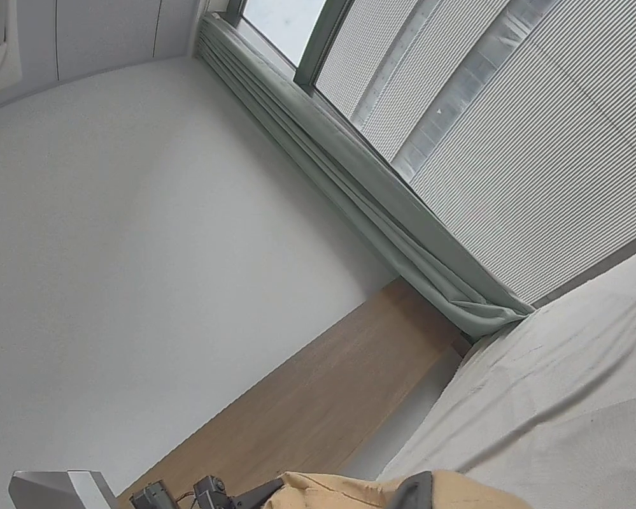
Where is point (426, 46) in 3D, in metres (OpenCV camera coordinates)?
(0.372, -0.848, 1.186)

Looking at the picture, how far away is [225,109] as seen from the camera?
1.946m

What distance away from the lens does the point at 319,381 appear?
112.2 cm

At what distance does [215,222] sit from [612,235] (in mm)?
1559

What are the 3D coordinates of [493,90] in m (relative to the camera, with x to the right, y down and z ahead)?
(0.587, -0.626, 1.037)

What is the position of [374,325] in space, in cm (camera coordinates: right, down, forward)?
(21.9, 28.4, 131.2)

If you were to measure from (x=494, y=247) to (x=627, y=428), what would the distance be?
101.7cm

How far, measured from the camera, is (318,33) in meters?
1.553

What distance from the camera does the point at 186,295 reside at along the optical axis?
125.0 centimetres

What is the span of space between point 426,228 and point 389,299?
350mm

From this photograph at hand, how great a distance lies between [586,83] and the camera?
2.565 feet

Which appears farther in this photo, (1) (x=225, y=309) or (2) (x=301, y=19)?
(2) (x=301, y=19)

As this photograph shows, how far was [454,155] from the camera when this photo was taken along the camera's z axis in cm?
123.5

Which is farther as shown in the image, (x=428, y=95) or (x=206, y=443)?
(x=428, y=95)

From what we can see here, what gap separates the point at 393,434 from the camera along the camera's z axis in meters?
1.106

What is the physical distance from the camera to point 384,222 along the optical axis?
1.412 meters

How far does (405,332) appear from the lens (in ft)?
4.344

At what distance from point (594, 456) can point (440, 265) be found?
104.0 cm

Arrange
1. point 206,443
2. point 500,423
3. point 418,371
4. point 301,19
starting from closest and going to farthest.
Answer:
point 500,423 → point 206,443 → point 418,371 → point 301,19

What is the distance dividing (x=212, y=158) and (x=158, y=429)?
1.231m

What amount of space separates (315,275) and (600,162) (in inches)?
46.50

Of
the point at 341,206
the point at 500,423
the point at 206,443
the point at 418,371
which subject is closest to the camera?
the point at 500,423

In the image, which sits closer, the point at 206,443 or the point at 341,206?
the point at 206,443
